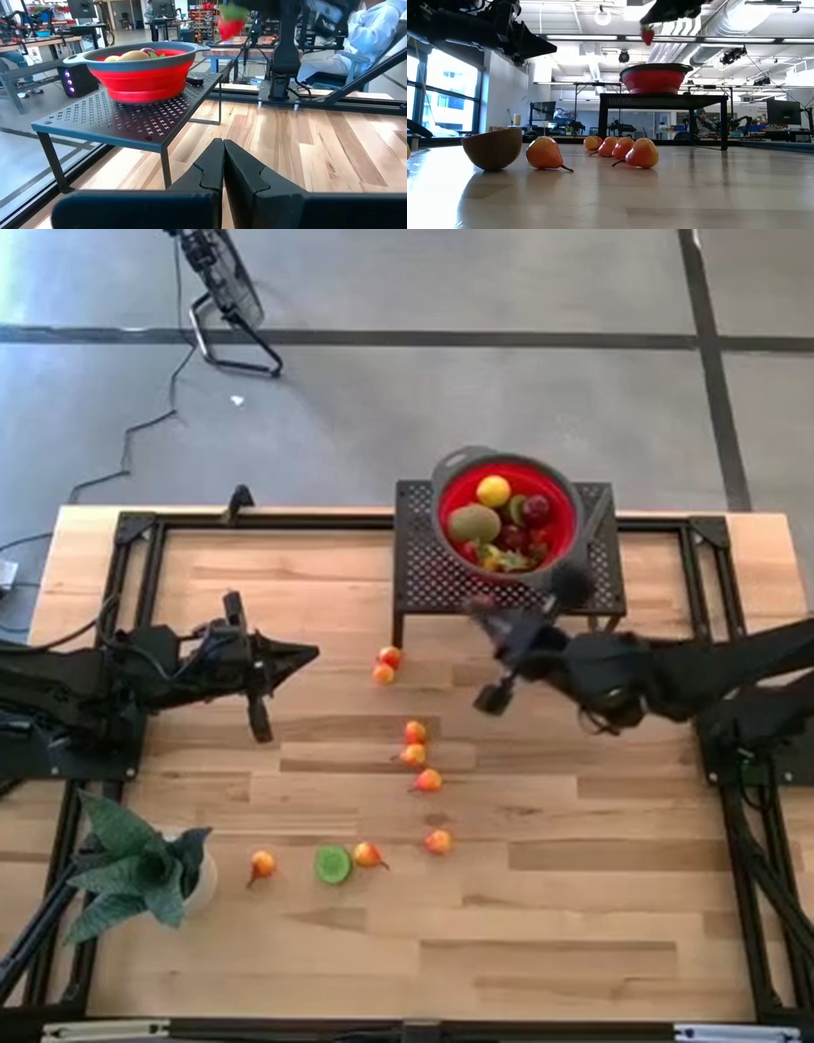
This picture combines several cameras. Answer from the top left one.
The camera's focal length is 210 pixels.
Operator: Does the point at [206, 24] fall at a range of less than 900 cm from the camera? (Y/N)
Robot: Y
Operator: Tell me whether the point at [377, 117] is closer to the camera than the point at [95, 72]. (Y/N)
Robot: N
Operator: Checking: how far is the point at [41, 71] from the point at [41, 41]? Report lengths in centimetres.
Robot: around 41 cm
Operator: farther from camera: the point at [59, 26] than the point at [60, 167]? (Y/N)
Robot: Y
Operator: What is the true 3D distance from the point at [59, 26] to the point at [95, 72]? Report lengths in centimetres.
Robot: around 399 cm
